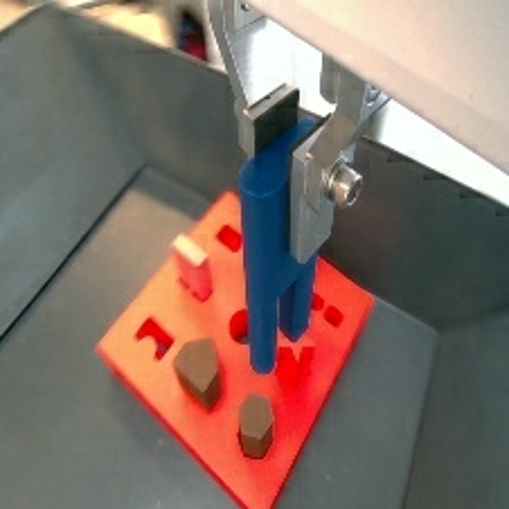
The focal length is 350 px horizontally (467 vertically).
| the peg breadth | 0.040 metres |
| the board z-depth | 0.378 metres |
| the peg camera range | 0.328 metres |
